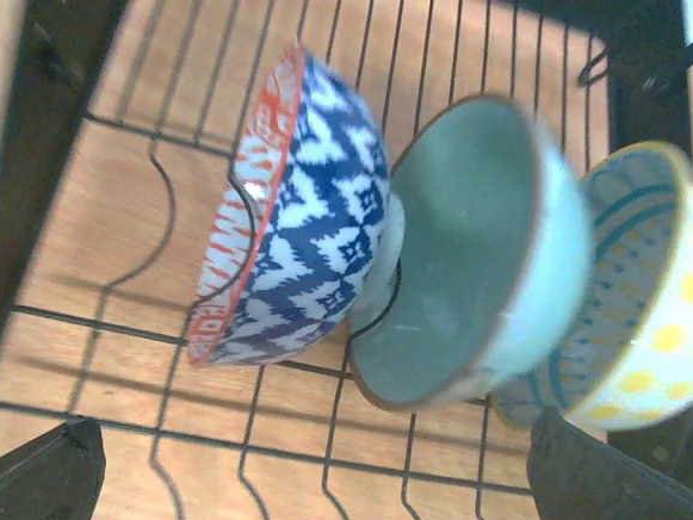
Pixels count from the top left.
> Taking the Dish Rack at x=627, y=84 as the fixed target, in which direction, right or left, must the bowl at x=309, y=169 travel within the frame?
right
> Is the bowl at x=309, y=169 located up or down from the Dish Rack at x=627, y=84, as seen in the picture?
down
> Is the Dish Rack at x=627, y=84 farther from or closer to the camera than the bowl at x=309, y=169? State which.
farther
